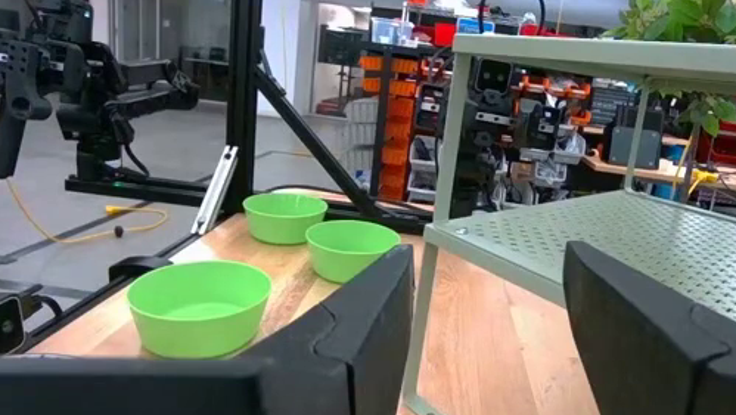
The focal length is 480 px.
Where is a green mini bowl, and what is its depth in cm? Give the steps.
Location: (283, 223)
Edges: (248, 219), (322, 219)
Apparent span = 322 − 248 = 74 px
Real span ≈ 10.4 cm
Depth = focal length × real span ÷ apparent span = 480 × 10.4 ÷ 74 = 67.5 cm
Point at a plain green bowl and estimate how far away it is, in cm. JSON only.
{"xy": [195, 300], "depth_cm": 48.1}
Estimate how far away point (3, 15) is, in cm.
451.7
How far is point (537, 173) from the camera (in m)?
2.716
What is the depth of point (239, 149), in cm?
77.5
